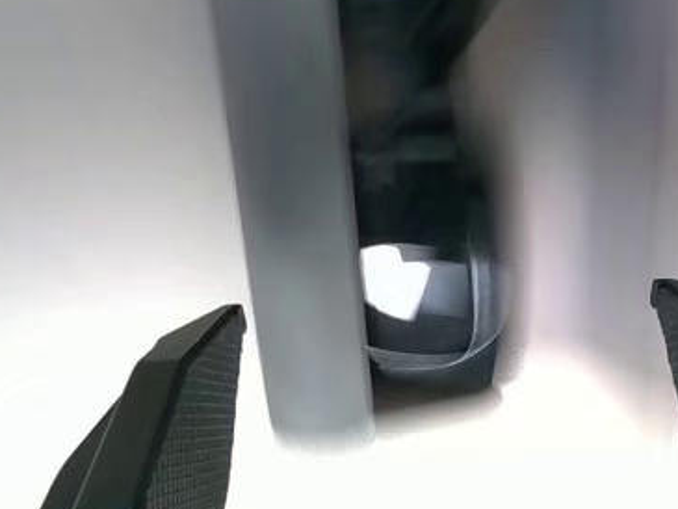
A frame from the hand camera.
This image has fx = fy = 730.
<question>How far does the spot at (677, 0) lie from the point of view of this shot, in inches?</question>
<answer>Approximately 7.1 inches.</answer>
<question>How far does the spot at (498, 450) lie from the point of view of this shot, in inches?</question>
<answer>Approximately 8.0 inches.</answer>
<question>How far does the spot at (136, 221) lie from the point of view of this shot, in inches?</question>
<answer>Approximately 6.6 inches.</answer>
